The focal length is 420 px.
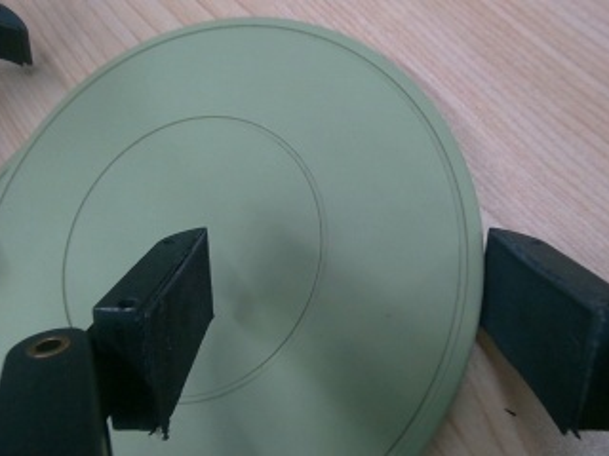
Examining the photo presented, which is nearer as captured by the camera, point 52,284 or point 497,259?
point 497,259

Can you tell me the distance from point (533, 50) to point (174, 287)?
0.12m

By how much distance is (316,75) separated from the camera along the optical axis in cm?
12.4

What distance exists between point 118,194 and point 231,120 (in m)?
0.04

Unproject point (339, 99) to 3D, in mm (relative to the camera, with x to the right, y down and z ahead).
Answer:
(10, -37, 120)

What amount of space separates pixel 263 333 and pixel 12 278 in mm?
95

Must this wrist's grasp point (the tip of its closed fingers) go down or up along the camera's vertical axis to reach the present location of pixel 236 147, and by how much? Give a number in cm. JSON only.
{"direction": "up", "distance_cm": 3.1}

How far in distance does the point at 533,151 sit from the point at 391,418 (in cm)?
8.4

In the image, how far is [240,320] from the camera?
0.10m

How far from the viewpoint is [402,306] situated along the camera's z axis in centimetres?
8.7

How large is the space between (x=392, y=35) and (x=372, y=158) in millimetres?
60

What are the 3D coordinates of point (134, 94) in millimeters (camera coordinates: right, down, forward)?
(-58, -46, 141)

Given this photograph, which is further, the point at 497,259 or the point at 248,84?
the point at 248,84

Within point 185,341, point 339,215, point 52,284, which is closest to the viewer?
point 185,341

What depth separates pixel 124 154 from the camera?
0.13 metres

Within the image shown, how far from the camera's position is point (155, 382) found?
6.5 centimetres

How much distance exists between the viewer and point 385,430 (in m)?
0.08

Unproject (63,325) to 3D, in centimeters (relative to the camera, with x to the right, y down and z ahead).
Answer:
(-6.4, 2.6, 11.0)

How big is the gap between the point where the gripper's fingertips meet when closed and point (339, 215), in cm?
1.7

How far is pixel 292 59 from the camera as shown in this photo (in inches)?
5.04

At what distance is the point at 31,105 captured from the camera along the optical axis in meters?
0.18

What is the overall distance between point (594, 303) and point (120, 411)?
0.07 meters

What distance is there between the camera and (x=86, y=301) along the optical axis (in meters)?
0.11

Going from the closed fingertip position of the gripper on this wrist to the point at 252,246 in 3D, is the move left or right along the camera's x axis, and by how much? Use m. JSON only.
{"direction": "left", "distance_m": 0.023}

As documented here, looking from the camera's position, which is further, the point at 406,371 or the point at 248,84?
the point at 248,84

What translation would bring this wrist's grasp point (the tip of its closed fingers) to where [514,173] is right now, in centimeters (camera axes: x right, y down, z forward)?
(4.9, -2.2, 0.3)

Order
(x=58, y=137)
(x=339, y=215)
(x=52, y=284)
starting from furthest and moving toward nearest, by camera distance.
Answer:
(x=58, y=137)
(x=52, y=284)
(x=339, y=215)
